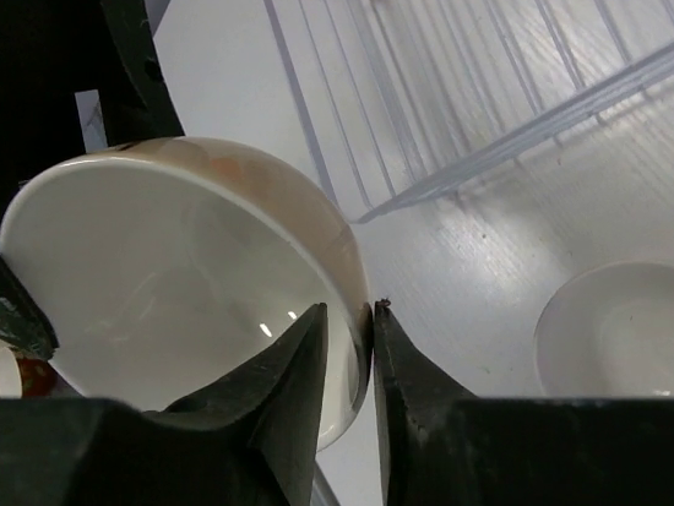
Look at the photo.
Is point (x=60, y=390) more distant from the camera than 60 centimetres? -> Yes.
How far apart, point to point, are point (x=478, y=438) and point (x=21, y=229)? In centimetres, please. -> 15.6 centimetres.
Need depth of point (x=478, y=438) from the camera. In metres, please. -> 0.032 metres.
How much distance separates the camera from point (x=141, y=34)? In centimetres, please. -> 20.2 centimetres.
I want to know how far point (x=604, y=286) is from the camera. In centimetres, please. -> 29.3 centimetres.
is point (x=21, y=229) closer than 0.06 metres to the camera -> No.
